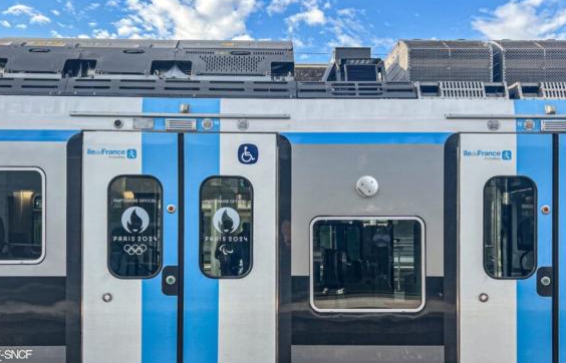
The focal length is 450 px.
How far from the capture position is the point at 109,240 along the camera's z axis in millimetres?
3794

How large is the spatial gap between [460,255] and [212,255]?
2117 millimetres

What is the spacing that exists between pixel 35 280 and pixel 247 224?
6.10 ft

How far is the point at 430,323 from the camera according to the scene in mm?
3923

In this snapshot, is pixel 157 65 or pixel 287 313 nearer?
pixel 287 313

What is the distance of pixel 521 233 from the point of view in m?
3.98

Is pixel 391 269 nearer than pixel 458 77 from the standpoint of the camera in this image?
Yes

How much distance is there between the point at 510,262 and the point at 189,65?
3516mm

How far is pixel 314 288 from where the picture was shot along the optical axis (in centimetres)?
389

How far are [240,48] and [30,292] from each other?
302 cm

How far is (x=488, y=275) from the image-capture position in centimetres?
392

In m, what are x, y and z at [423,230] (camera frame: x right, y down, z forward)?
(1.20, 0.42, 3.91)

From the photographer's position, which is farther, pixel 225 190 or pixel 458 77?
pixel 458 77

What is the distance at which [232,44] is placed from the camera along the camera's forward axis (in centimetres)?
478

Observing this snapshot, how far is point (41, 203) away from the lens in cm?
376

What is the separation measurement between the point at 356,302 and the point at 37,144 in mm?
3063

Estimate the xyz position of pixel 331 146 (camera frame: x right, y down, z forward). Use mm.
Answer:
(422, -302, 3965)

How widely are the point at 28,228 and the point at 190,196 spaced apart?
4.61 feet

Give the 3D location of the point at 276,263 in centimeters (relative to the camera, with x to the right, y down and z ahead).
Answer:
(-6, 70, 386)

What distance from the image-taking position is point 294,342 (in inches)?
153

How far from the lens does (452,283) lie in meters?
3.92
